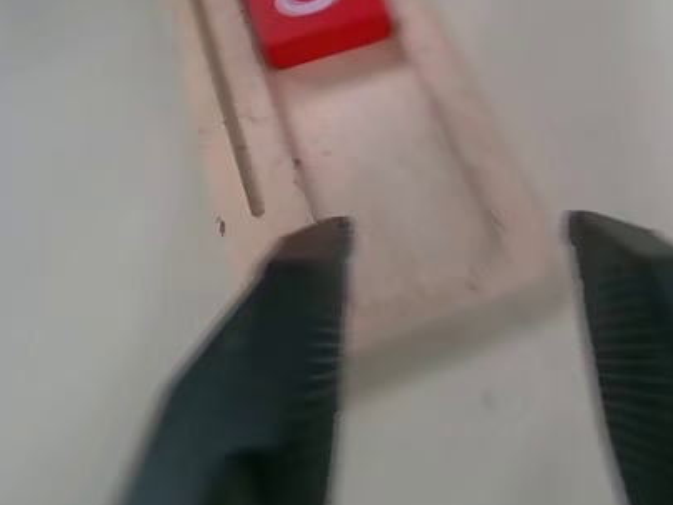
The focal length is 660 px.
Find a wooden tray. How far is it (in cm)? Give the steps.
Location: (380, 134)
Edges: (202, 145), (433, 19)
Apparent size = √((433 - 202)² + (145 - 19)²) = 263 px
True size ≈ 6.6 cm
Depth = focal length · true size / apparent size = 660 · 6.6 / 263 = 16.6 cm
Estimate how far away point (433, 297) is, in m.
0.134
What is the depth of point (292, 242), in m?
0.086
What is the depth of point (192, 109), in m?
0.156
